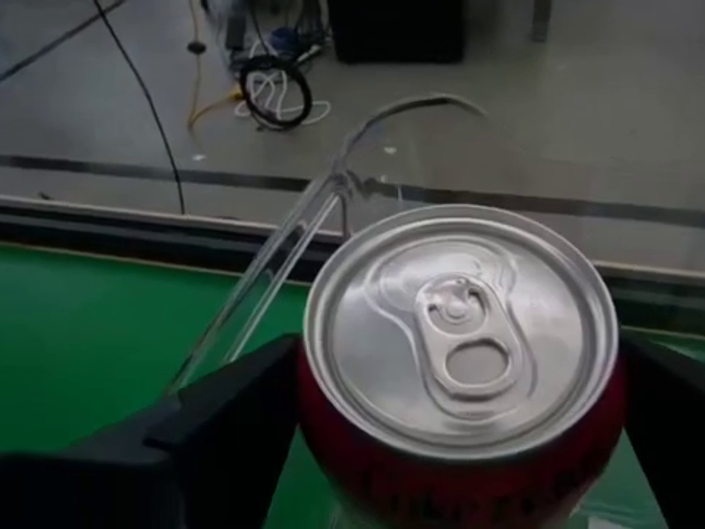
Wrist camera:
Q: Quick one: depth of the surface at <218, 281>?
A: 10.9 in from the camera.
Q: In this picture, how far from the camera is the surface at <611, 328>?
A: Around 3.1 in.
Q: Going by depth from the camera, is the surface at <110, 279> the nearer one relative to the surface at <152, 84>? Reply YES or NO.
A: YES
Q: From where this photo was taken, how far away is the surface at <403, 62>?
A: Estimated at 90.9 in.
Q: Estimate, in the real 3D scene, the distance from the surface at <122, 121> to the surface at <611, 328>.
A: Roughly 93.6 in in a straight line.
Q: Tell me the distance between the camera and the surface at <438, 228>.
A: It's 3.9 in away.
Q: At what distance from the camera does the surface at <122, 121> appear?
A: The camera is 84.1 in from the surface at <122, 121>.
